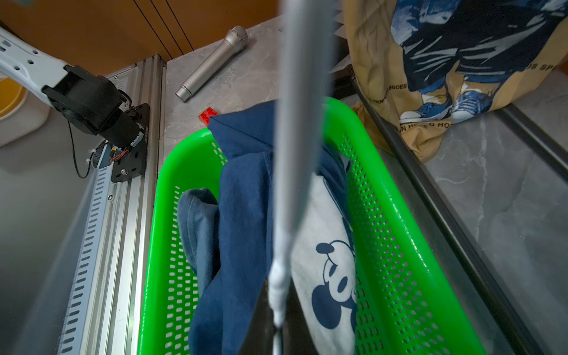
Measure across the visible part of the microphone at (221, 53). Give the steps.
Actual size ≈ 23.1 cm
Edge pixels: (176, 95), (246, 31)
Apparent size = sqrt((246 - 176)^2 + (95 - 31)^2) = 95 px
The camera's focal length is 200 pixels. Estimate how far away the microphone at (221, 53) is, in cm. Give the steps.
Depth = focal length * actual size / apparent size = 200 * 23.1 / 95 = 48.6 cm
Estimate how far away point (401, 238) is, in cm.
17.9
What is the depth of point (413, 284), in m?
0.173
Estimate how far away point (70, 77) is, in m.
0.329
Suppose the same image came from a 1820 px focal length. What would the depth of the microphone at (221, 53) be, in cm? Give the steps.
Depth = focal length * actual size / apparent size = 1820 * 23.1 / 95 = 442.5 cm
